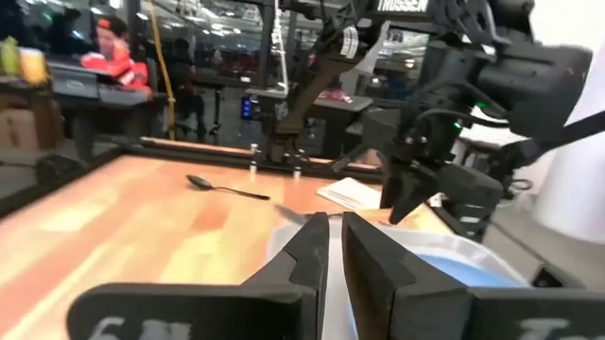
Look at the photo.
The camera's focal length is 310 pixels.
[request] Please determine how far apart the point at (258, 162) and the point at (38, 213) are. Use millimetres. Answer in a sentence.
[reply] The vector from the point at (258, 162) to the point at (38, 213) has a length of 446 millimetres.
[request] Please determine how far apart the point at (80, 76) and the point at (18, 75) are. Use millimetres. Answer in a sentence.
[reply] The vector from the point at (80, 76) to the point at (18, 75) has a length of 532 millimetres.
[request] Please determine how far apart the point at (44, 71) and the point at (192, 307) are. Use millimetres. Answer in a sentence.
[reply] The vector from the point at (44, 71) to the point at (192, 307) has a length of 2699 millimetres.
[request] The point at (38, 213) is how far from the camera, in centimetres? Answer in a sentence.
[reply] From the lens, the point at (38, 213) is about 46.5 centimetres away.
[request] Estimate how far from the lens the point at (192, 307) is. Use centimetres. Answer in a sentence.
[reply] Seen from the camera, the point at (192, 307) lies at a depth of 3.5 centimetres.
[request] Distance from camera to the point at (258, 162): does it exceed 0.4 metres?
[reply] yes
